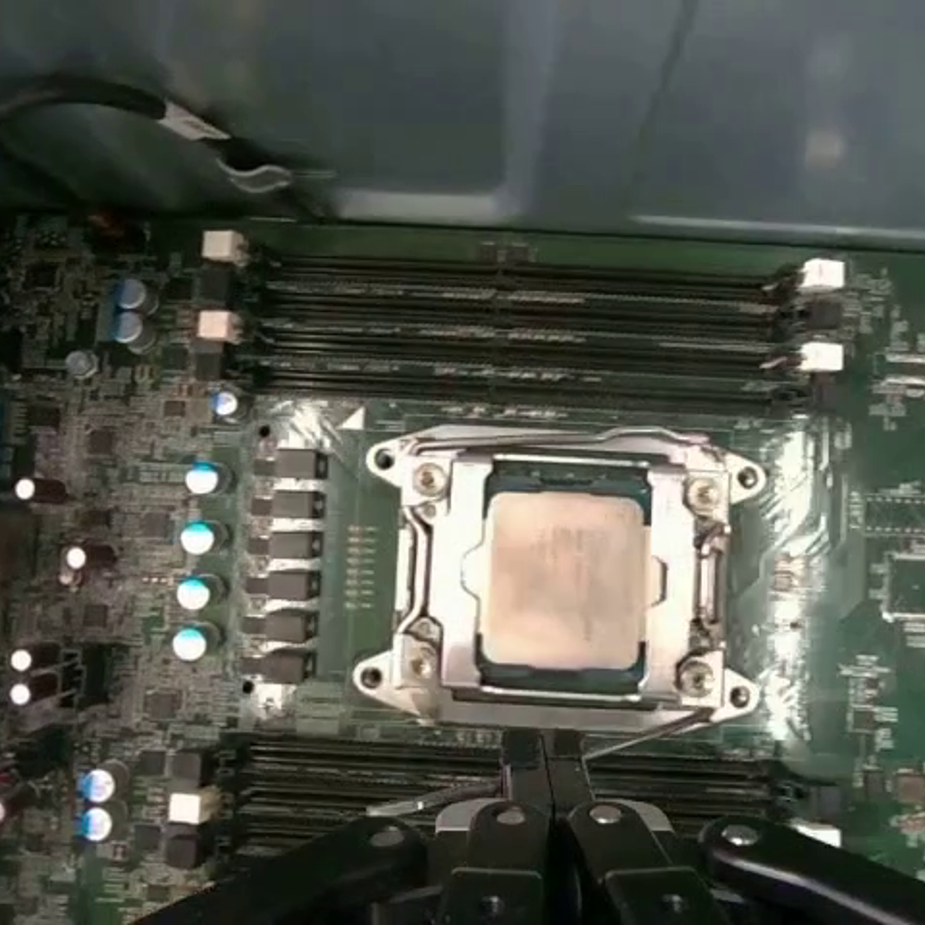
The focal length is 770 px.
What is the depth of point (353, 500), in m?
0.198
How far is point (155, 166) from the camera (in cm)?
18.0
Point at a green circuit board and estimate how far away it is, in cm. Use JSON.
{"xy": [906, 548], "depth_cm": 19.7}
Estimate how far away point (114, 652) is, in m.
0.196
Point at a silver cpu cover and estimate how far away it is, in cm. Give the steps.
Pixel: (559, 606)
Edges: (397, 571), (723, 582)
Span in pixels = √((723 − 397)² + (582 − 571)²) = 326 px
Actual span ≈ 8.2 cm
Depth = focal length × actual span / span in pixels = 770 × 8.2 / 326 = 19.4 cm
